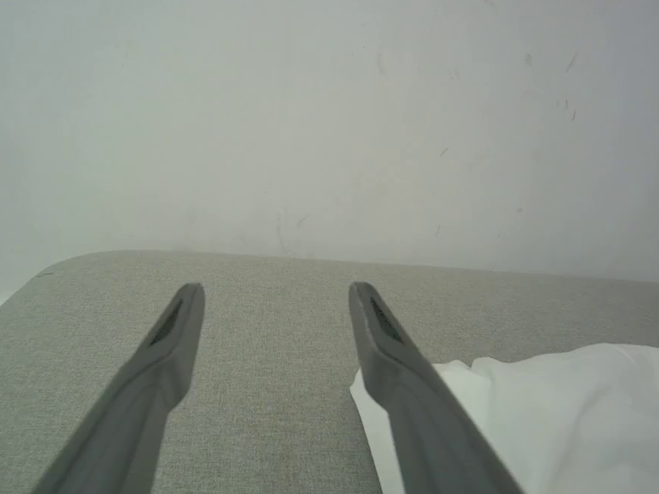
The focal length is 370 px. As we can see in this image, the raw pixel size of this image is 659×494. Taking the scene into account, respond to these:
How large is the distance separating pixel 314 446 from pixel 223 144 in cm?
42.8

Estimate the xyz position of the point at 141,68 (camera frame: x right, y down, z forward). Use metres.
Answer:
(-0.250, -0.238, 0.465)

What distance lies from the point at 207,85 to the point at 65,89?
0.195 m

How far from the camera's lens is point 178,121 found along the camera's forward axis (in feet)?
1.652

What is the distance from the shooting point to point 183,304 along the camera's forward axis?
0.093 m

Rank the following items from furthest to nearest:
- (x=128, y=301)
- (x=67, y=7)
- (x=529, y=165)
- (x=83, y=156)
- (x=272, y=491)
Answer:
(x=529, y=165), (x=83, y=156), (x=67, y=7), (x=128, y=301), (x=272, y=491)

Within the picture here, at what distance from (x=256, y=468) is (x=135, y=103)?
482 millimetres

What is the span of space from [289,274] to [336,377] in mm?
165

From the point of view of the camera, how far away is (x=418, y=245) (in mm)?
649

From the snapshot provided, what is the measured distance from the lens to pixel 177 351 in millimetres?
80

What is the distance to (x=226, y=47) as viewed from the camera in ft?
1.531

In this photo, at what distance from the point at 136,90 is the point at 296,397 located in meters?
0.454

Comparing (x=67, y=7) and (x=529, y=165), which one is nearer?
(x=67, y=7)

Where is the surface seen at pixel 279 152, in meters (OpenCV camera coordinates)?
(-0.075, -0.139, 0.542)

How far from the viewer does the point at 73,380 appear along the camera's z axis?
0.253 metres

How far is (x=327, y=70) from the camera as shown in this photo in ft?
1.629

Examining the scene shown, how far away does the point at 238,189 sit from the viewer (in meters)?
0.563

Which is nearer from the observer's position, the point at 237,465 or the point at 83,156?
the point at 237,465

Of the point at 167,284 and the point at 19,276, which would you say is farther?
the point at 19,276

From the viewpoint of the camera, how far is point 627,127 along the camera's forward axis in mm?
586

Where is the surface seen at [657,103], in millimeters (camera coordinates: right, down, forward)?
(479, -211, 572)

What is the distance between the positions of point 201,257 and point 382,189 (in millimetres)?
297

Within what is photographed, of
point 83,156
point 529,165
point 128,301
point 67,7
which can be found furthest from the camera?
point 529,165
